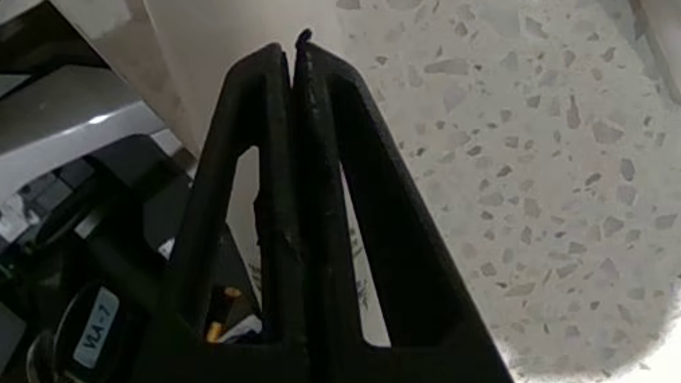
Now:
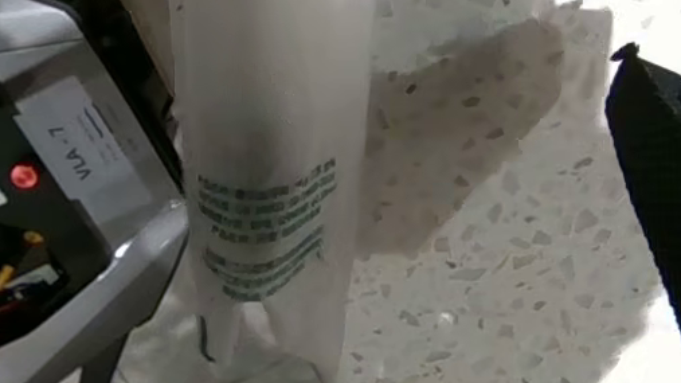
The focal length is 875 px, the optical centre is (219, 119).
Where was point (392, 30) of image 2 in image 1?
[389, 110]
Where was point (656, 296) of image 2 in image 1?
out of view
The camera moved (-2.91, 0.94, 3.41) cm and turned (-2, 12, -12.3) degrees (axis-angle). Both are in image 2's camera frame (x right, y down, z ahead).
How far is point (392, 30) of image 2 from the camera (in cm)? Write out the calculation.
Same point in image 1: (389, 110)
Lens distortion: small
Without the rotation = (389, 110) rotated by (2, -12, 12.3) degrees = (206, 96)
Shift in x = 206 - 392 = -186 px
Pixels from centre = 206 - 219 = -13 px
Depth = (focal length × move right - pixels from centre × move ahead) / shift = (875 × (-2.91) - (-13) × 3.41) / (-186) = (-2546.25 - (-44.33)) / (-186) = -2501.92 / (-186) = 13.5 cm
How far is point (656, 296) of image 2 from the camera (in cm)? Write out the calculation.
Same point in image 1: out of view, so can't triangulate
Estimated depth ≈ 16.1 cm
